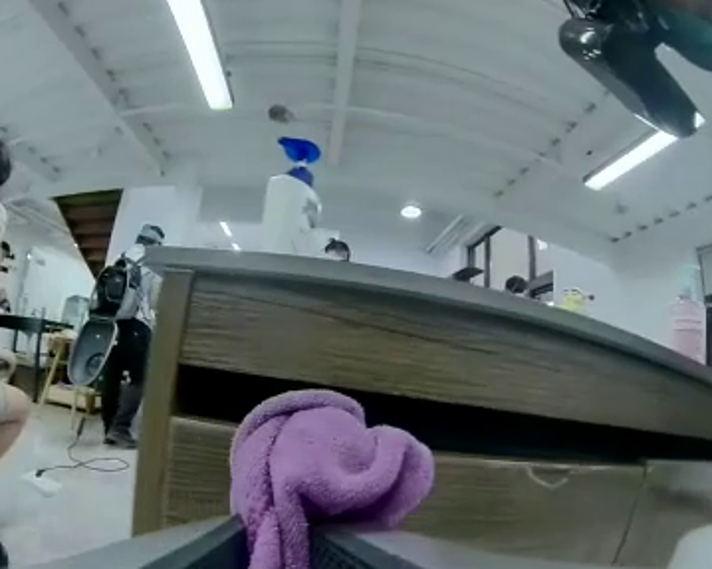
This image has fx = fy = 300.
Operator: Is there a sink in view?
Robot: Nope
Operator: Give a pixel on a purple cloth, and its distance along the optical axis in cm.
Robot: (312, 500), 7.7 cm
